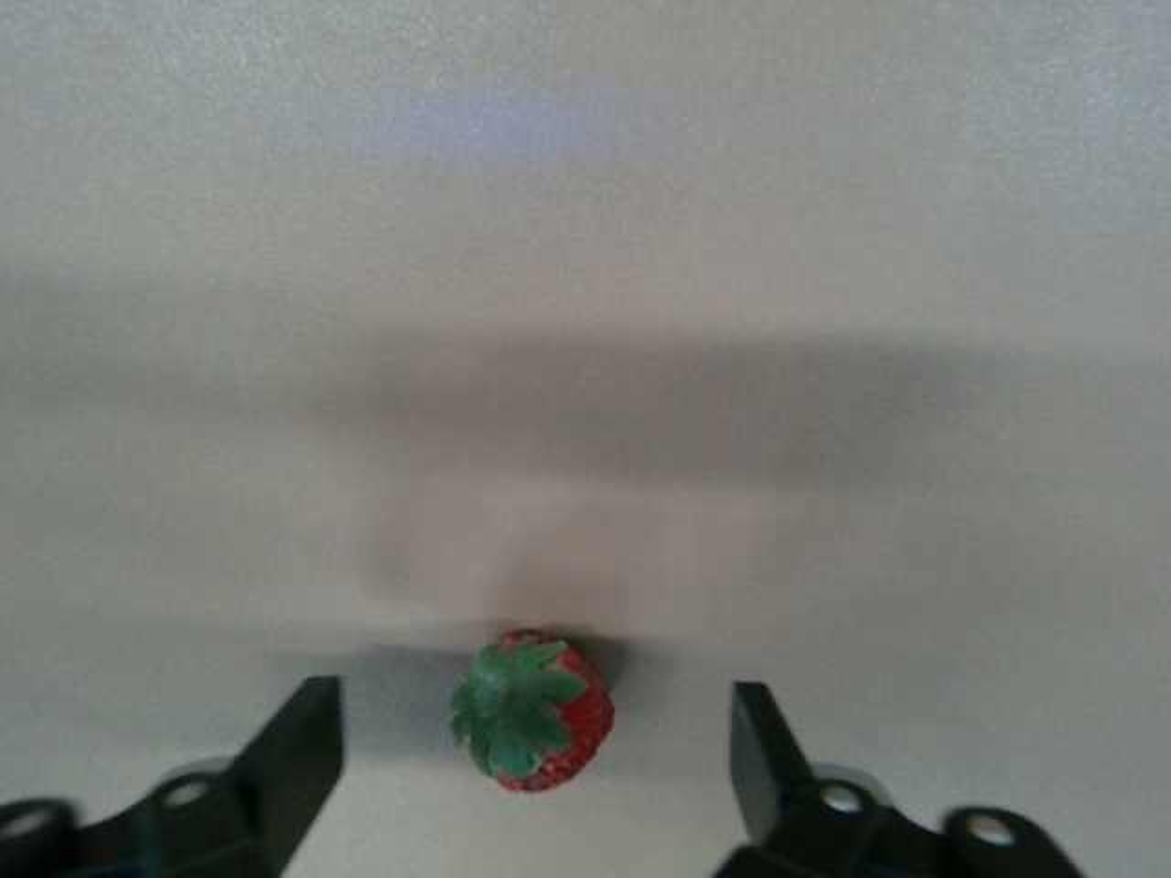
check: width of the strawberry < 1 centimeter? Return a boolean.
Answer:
false
